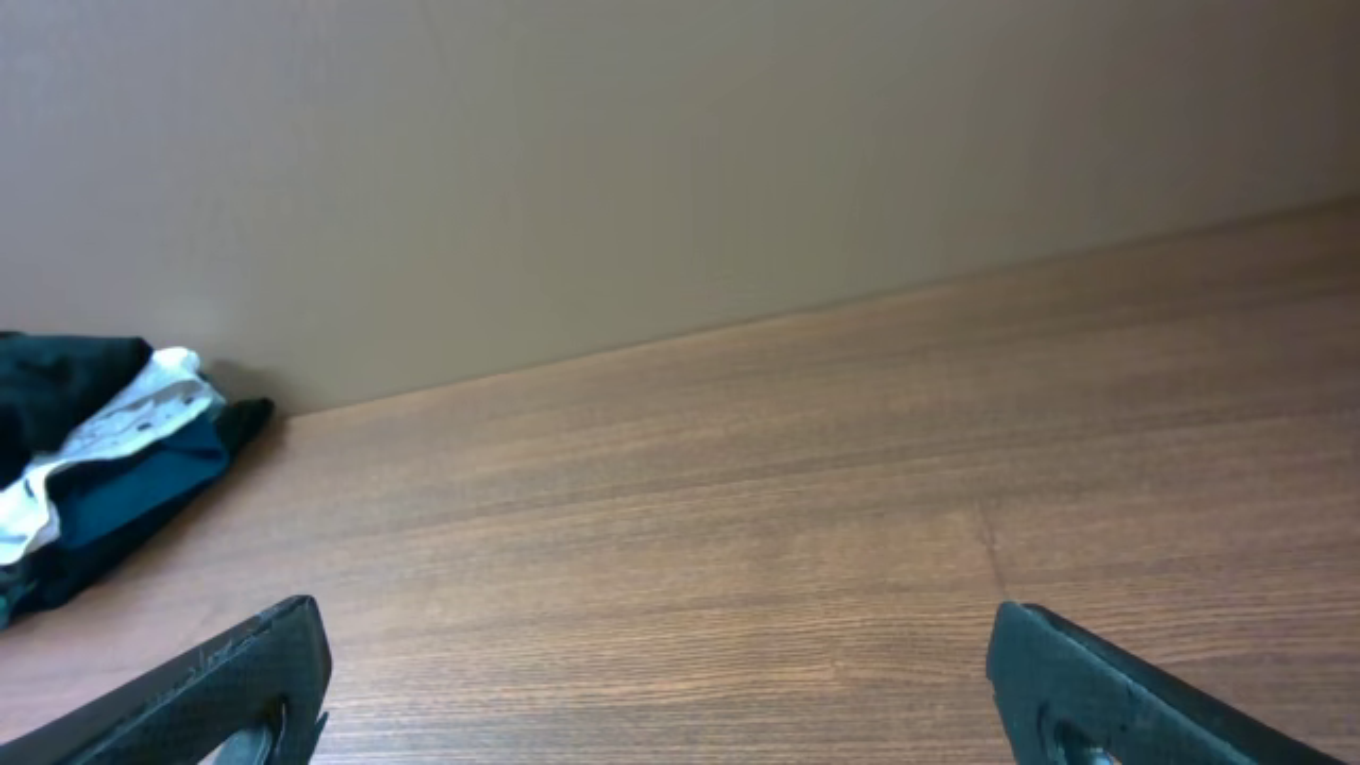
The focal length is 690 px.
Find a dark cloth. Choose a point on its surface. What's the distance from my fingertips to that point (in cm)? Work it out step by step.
Where the fingertips would meet: pixel (672, 633), depth: about 9.5 cm
Dark cloth: pixel (120, 498), depth: about 56.1 cm
Forward = object depth - fingertip depth = 56.1 - 9.5 = 46.6 cm
Right of the fingertips: about -45.5 cm
Down from the fingertips: about 6.2 cm
Total distance = sqrt(forward^2 + right^2 + down^2) = sqrt(46.6^2 + (-45.5)^2 + 6.2^2) = 65.4 cm
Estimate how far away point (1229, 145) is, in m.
0.513
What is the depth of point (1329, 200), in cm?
53.0
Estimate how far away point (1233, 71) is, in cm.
48.6
